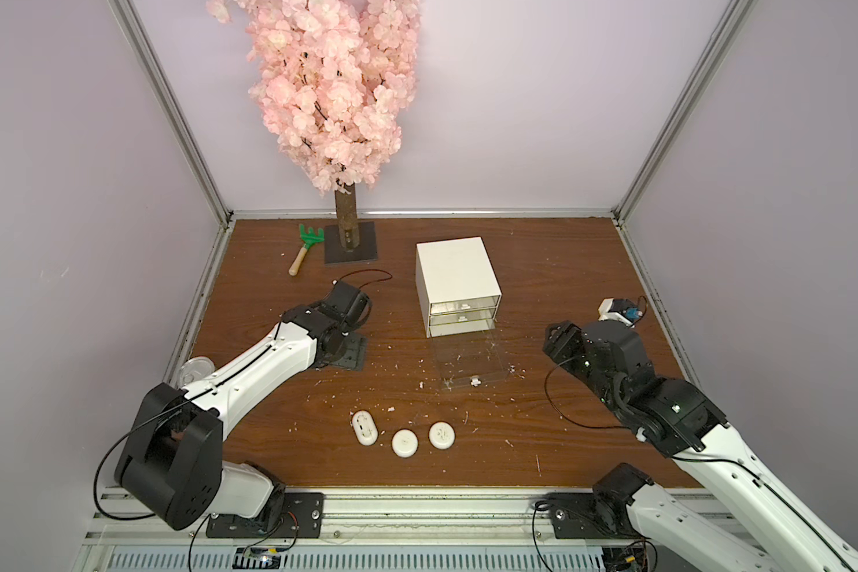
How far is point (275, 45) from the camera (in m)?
0.68
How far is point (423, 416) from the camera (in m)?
0.86
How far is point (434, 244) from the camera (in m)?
0.96
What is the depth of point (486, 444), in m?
0.83
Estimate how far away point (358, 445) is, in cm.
82.3
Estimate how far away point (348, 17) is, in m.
0.64
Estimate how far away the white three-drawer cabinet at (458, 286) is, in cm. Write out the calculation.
Edge pixels: (419, 291), (496, 281)
Real size ≈ 17.0 cm
Apparent size = √((496 − 419)² + (291 − 281)²) = 78 px
Focal length ≈ 420 px
Distance from the camera = focal length × real size / apparent size = 420 × 17.0 / 78 = 91.5 cm
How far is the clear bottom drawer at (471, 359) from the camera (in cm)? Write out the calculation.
Edge pixels: (437, 365), (505, 353)
Real size ≈ 16.0 cm
Apparent size = √((505 − 437)² + (365 − 353)²) = 69 px
Distance from the camera = focal length × real size / apparent size = 420 × 16.0 / 69 = 97.4 cm
